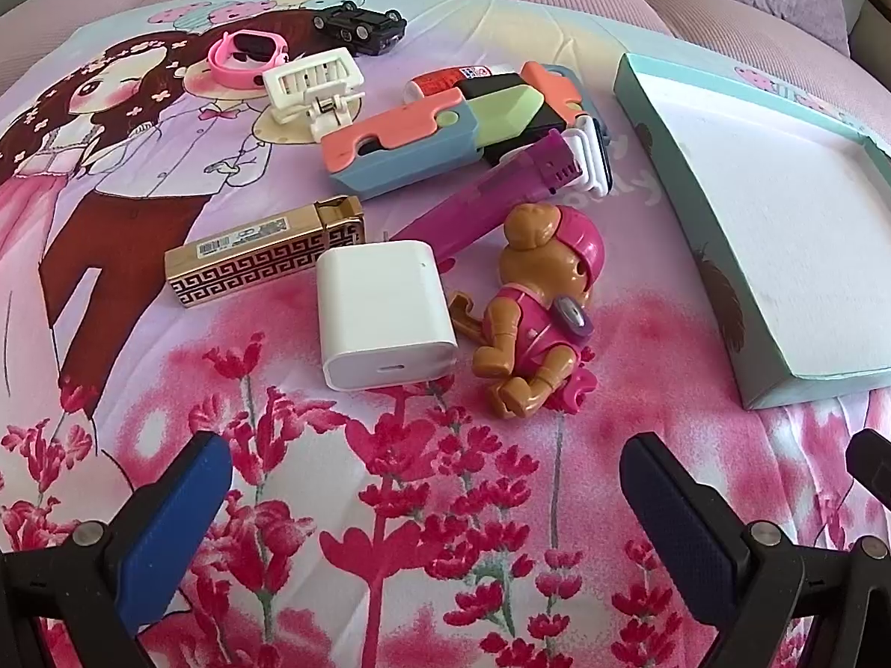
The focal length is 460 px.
(1) For someone standing behind the camera and looking the same way, is the pink watch to their right or left?
Solution: left
(2) If this photo were flipped upside down, would the pink watch appear above the white charger cube at 380,313?
Solution: no
(3) Suppose a haze effect is added that grows stronger toward the bottom of the picture; which of the pink watch or the white charger cube at 380,313 looks hazier?
Solution: the white charger cube
(4) For a grab at the centre of this view, which way would the grab be too far relative to the gold patterned box at 268,256, right or left?
Solution: right
(5) If this photo were printed on thin paper, held up to a light and viewed from the back, on which side would the pink watch be: left or right?
Solution: right
